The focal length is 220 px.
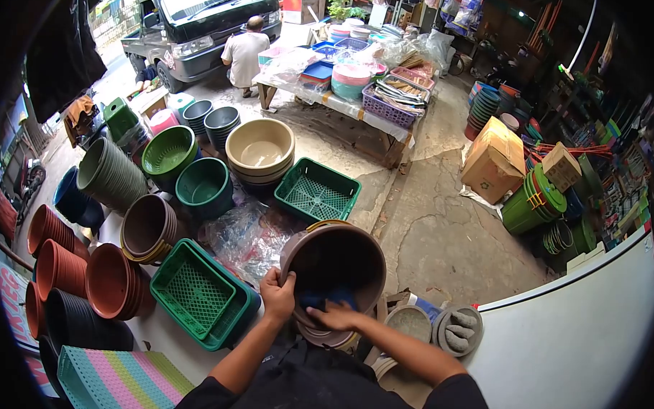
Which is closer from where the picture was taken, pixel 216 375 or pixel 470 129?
pixel 216 375

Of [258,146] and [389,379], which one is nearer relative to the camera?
[389,379]

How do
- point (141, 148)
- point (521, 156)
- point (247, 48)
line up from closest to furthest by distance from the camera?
point (141, 148), point (521, 156), point (247, 48)

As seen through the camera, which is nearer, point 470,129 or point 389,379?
point 389,379

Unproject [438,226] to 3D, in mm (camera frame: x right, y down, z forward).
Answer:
(904, 174, 1631)

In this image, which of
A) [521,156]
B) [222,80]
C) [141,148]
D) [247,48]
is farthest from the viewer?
[222,80]

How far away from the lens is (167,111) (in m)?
1.12

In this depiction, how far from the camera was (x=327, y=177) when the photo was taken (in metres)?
1.09

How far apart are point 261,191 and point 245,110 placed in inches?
60.34

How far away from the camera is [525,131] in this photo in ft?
7.84

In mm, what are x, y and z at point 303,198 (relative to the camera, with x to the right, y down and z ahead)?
(-114, -27, 1068)

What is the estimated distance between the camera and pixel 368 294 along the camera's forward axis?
0.52m

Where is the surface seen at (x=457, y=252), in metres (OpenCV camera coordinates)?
(1.066, 0.388, 1.561)

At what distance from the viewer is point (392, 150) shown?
5.567ft

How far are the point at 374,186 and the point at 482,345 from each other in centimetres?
140.0

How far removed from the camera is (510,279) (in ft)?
4.72

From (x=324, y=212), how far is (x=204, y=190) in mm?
613

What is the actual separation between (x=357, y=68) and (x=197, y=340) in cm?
188.6

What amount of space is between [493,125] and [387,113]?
3.983 ft

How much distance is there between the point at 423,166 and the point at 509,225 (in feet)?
3.60

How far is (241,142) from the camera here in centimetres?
96.7

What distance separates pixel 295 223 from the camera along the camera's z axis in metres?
1.07

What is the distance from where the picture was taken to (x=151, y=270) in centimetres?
74.4
